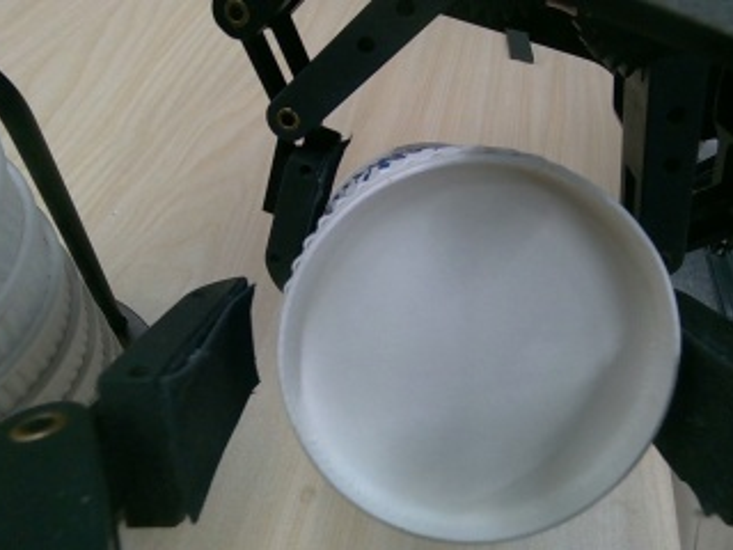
Query: How far does the camera sit from point [468, 434]? (Unit: meters) Digits only.
Result: 0.082
Query: How far is point [294, 338] from where the picture was taken? (Unit: meters) Digits only.
Result: 0.077
Query: Need depth of point [573, 76] from the camera. (Unit: meters) Digits only.
Result: 0.406
Query: checking depth order, point [40, 72] or point [475, 340] nearer the camera?
Result: point [475, 340]
Query: Any idea how far point [635, 411] is from point [40, 72]? (Unit: meters) Digits only.
Result: 0.348
Query: Point [626, 360] is how far from the camera? (Unit: meters) Digits only.
Result: 0.075
